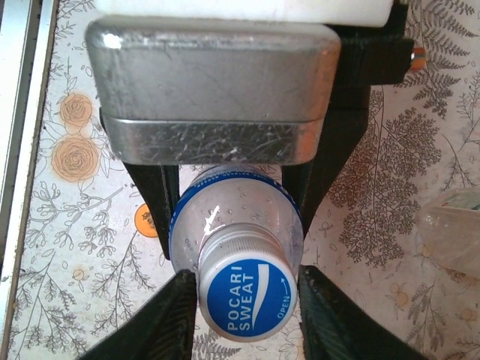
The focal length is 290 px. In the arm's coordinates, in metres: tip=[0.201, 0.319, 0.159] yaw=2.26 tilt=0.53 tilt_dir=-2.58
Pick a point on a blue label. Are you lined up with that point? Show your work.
Blue label: pixel (249, 298)
Spot straight below the gripper: (247, 280)
Gap right in the image ≈ 0.000 m
Gap up in the image ≈ -0.004 m
Image right, in the arm's axes = (cos(yaw), sin(yaw)) = (cos(2.26), sin(2.26)) = (-0.636, 0.772)
Image up, in the arm's axes = (-sin(yaw), cos(yaw)) = (-0.772, -0.636)
Move = gap right × image right + gap up × image up = 0.000 × (-0.636, 0.772) + (-0.004) × (-0.772, -0.636) = (0.003, 0.003) m
Goal = tip + move = (0.201, 0.319) + (0.003, 0.003) = (0.204, 0.322) m
Distance to move = √(0.003² + 0.003²) = 0.004 m
Lined up (within 0.02 m)? 0.004 < 0.02, so yes
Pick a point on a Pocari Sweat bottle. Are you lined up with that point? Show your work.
Pocari Sweat bottle: pixel (237, 232)
Spot straight below the gripper: (247, 280)
Gap right in the image ≈ -0.003 m
Gap up in the image ≈ 0.015 m
Image right, in the arm's axes = (cos(yaw), sin(yaw)) = (cos(2.26), sin(2.26)) = (-0.636, 0.772)
Image up, in the arm's axes = (-sin(yaw), cos(yaw)) = (-0.772, -0.636)
Move = gap right × image right + gap up × image up = -0.003 × (-0.636, 0.772) + 0.015 × (-0.772, -0.636) = (-0.010, -0.012) m
Goal = tip + move = (0.201, 0.319) + (-0.010, -0.012) = (0.191, 0.307) m
Distance to move = √((-0.010)² + (-0.012)²) = 0.016 m
Lined up (within 0.02 m)? 0.016 < 0.02, so yes
